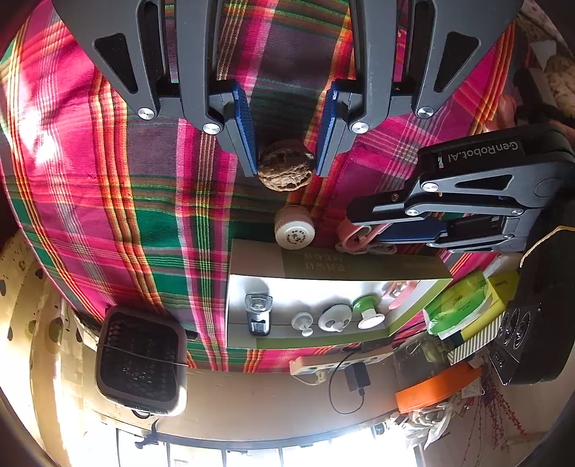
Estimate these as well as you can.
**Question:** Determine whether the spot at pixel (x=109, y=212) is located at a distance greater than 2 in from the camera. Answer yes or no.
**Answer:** yes

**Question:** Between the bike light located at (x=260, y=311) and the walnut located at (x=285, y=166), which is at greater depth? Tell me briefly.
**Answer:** The bike light lies farther out.

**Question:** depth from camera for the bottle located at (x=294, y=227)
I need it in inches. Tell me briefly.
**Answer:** I'd estimate 5.6 in.

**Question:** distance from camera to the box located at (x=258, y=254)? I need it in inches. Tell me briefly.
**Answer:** That's 6.3 in.

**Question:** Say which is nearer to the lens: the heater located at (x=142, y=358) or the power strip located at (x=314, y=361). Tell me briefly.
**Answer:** The heater is nearer the lens.

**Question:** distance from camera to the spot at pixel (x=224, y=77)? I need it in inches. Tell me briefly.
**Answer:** Somewhere near 3.6 in.

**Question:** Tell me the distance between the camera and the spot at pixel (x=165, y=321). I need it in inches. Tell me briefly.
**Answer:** Maybe 8.9 in.

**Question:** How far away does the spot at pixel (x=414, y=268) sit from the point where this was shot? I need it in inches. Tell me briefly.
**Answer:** It's 7.6 in away.

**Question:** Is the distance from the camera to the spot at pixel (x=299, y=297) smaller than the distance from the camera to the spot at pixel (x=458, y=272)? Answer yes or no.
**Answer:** yes

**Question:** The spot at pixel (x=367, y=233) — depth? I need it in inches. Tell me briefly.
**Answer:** The spot at pixel (x=367, y=233) sits about 6.4 in away.

